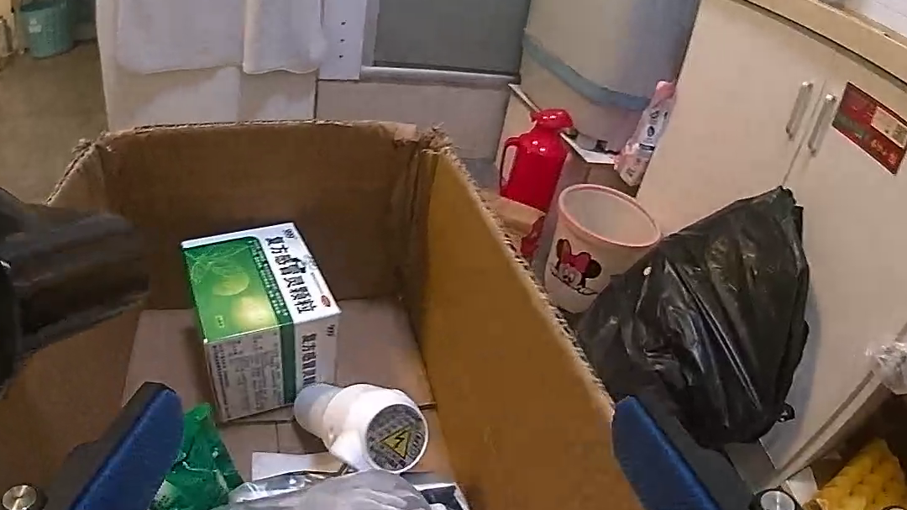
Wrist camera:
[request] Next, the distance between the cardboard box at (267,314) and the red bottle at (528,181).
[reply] 98.1 cm
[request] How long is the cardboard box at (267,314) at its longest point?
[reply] 11.1 cm
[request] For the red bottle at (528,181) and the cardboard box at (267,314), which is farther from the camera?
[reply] the red bottle
